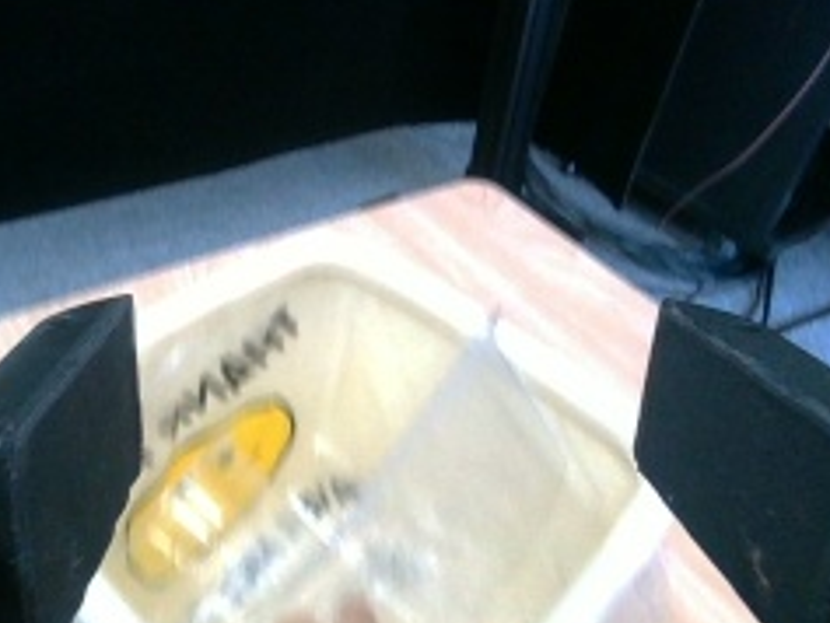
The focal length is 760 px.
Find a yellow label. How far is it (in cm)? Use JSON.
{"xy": [211, 481], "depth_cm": 30.8}
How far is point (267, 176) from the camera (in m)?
1.680
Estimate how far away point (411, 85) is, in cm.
155.6
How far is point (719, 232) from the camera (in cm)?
148.9
